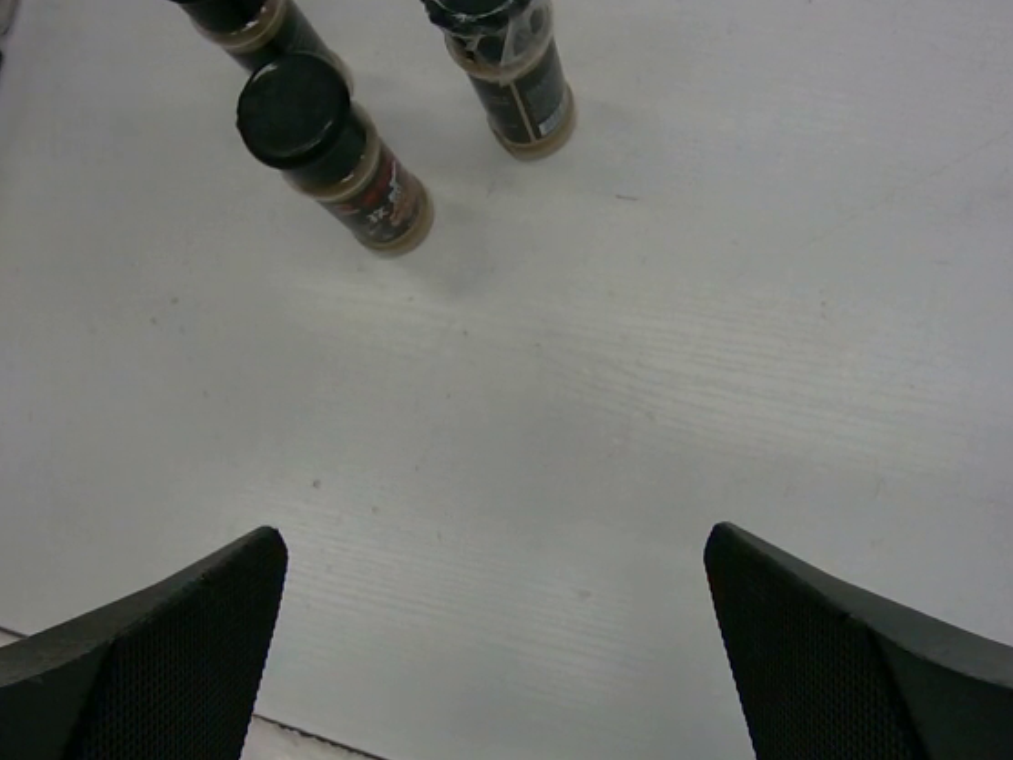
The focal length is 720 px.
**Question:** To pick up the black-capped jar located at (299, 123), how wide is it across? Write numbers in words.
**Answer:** three centimetres

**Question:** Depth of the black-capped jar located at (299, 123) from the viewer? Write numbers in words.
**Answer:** twenty-four centimetres

